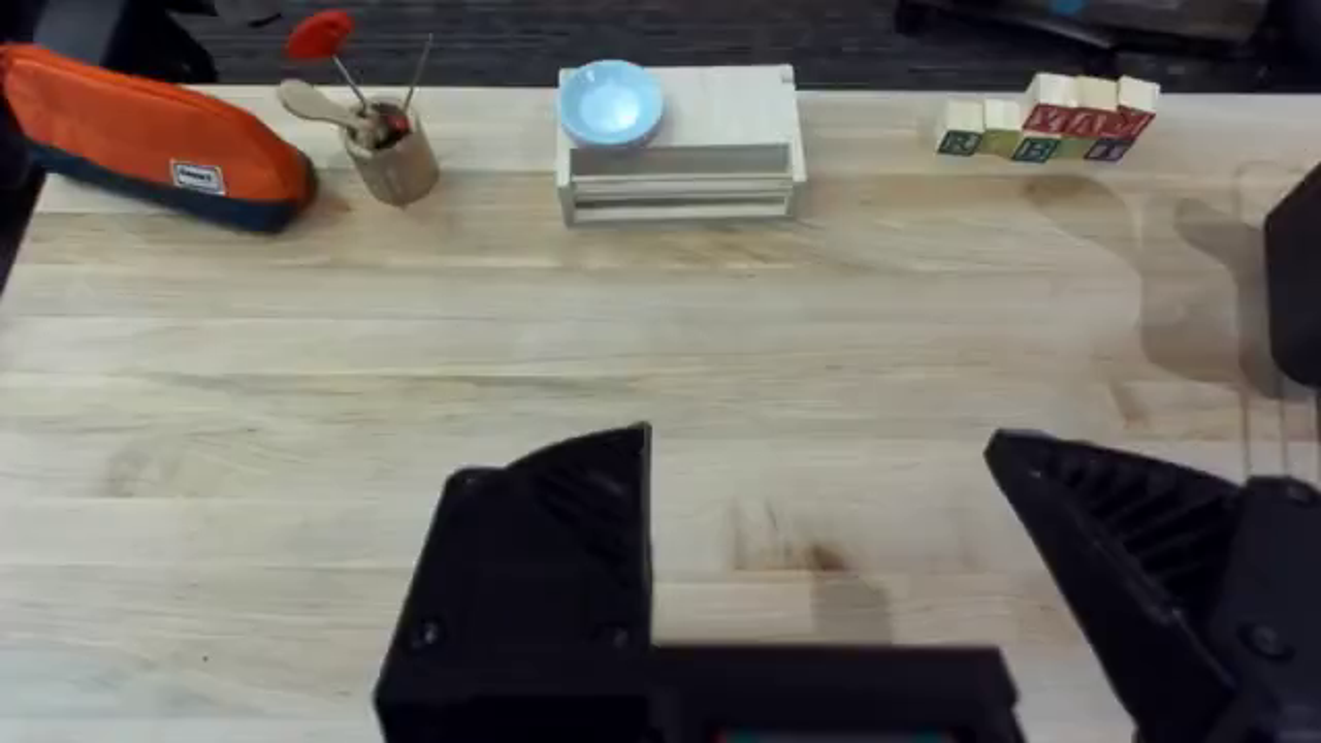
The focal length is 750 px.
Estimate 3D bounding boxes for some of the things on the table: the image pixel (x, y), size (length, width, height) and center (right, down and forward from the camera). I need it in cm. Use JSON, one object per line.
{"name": "white wooden box", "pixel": [727, 143], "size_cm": [18.2, 10.9, 5.3], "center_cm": [1.5, -17.6, 60.0]}

